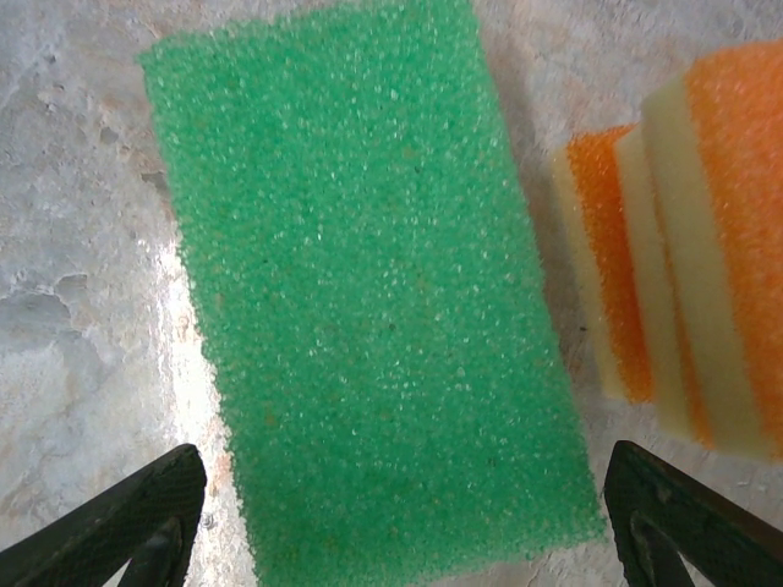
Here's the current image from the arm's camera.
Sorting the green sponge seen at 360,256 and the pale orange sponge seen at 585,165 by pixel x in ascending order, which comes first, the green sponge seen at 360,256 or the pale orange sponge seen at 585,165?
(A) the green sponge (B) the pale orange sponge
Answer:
(A)
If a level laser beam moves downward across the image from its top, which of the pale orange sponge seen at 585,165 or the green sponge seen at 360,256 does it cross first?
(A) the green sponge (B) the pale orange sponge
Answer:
(B)
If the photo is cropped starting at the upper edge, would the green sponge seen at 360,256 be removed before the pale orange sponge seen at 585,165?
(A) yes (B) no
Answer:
(B)
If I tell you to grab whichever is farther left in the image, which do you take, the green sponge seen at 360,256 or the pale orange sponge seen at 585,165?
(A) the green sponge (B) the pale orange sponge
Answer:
(A)
